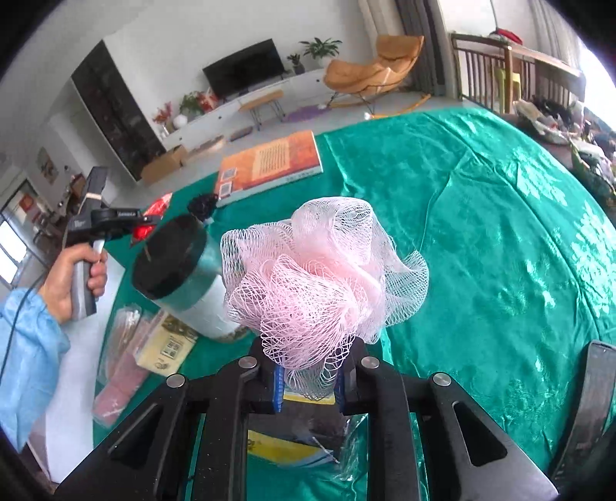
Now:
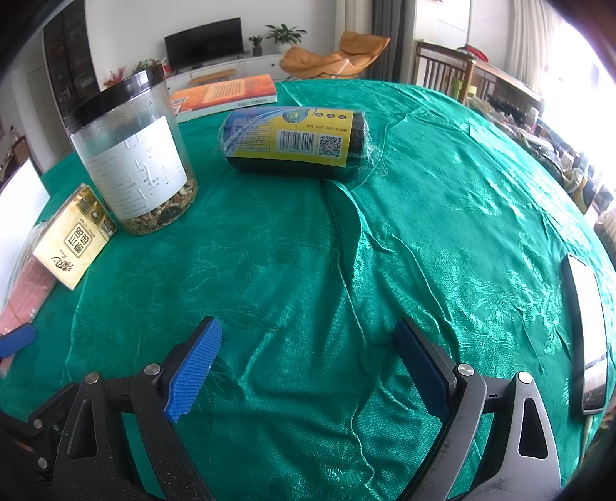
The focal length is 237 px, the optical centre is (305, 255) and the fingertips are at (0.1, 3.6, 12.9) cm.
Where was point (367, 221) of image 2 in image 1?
[390, 348]
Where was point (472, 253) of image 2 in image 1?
[481, 369]
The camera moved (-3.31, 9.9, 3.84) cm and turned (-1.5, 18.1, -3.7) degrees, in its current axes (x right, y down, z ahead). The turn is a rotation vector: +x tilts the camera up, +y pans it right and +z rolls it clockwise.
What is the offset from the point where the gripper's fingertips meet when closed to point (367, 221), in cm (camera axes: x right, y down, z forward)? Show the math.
In image 1: (390, 348)
Lens distortion: too large to triangulate
Depth by eye ≈ 15.8 cm
Right of the camera ≈ 4.3 cm
Down from the camera ≈ -2.3 cm
From the fingertips = (right, down, depth) - fingertips = (4.3, -2.3, 15.8) - (0.1, 3.6, 12.9) = (4.2, -5.9, 2.9) cm
If I closed now, would that point be between the fingertips? no
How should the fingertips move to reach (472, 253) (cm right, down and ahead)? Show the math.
In image 1: (481, 369)
Lens distortion: too large to triangulate
Depth by eye ≈ 14.1 cm
Right of the camera ≈ 12.1 cm
Down from the camera ≈ -0.2 cm
From the fingertips = (right, down, depth) - fingertips = (12.1, -0.2, 14.1) - (0.1, 3.6, 12.9) = (12.0, -3.8, 1.2) cm
If I closed now, would that point be between the fingertips? no
